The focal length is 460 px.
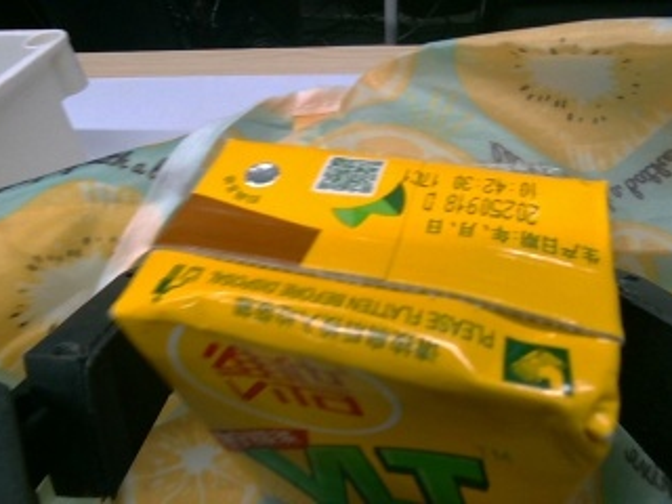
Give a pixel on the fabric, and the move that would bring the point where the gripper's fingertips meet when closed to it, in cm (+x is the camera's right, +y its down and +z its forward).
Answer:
(580,72), offset (4.7, -4.6, -1.1)

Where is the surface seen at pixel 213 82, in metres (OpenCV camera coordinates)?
(-0.091, -0.125, 0.336)

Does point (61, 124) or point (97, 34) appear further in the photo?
point (97, 34)

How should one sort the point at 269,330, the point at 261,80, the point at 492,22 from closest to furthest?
the point at 269,330, the point at 261,80, the point at 492,22

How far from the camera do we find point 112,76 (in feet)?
1.227

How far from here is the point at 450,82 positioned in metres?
0.100

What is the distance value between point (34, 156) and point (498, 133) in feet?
0.680

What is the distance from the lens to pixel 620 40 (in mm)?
96

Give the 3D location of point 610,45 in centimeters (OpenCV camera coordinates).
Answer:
(5.8, -4.4, 9.7)

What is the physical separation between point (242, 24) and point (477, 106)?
6.394 feet

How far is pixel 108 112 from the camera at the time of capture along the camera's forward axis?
322 millimetres

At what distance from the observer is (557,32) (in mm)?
100

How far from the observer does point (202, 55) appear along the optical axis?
0.402m

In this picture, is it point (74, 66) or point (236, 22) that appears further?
point (236, 22)

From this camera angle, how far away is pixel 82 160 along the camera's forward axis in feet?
0.791

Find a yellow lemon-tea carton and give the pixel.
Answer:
(370, 261)

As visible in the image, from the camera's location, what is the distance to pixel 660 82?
10.0 cm

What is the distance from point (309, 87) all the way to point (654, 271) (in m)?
0.257

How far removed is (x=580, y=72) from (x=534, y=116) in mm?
14
